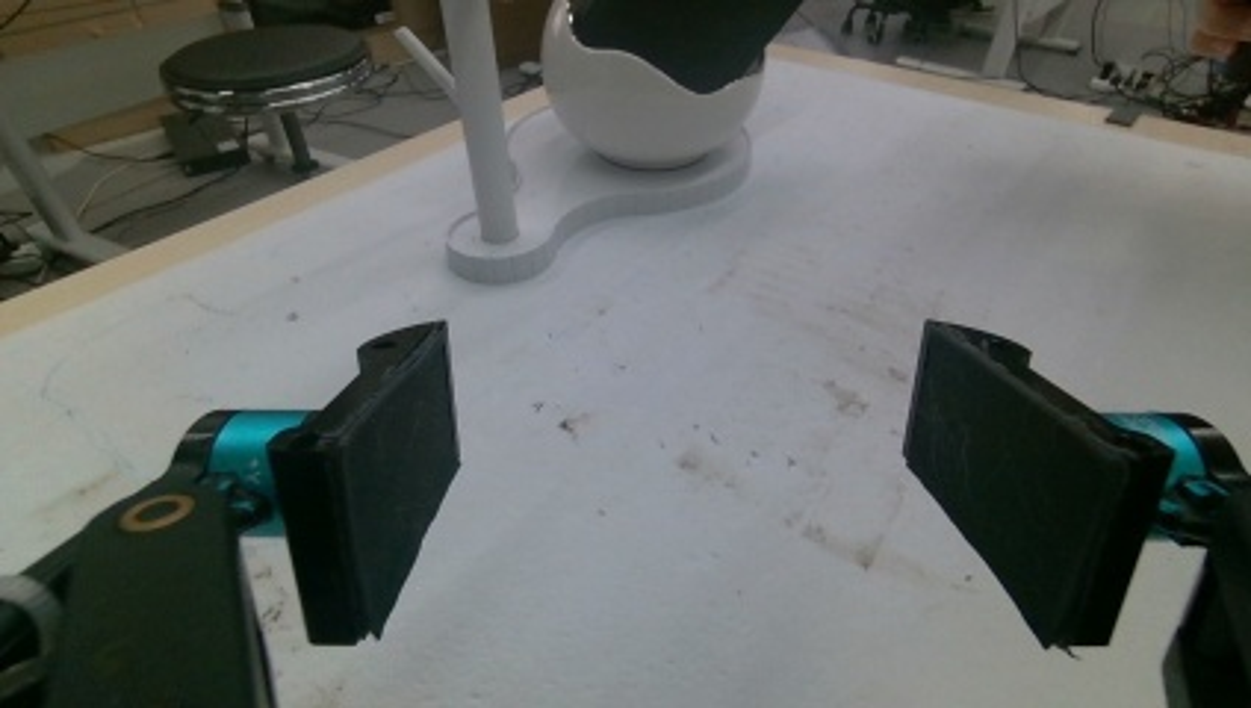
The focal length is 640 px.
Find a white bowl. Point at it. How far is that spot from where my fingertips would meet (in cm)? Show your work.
Where the fingertips would meet: at (683, 390), depth ≈ 11.2 cm
White bowl: at (653, 125), depth ≈ 36.0 cm
Forward = object depth - fingertip depth = 36.0 - 11.2 = 24.8 cm
Right of the fingertips ≈ 0.7 cm
Down from the fingertips ≈ -13.4 cm
Straight-line distance = √(forward² + right² + down²) = √(24.8² + 0.7² + (-13.4)²) = 28.2 cm
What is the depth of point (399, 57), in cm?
268.2
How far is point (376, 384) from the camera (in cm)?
8.3
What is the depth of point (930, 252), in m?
0.357
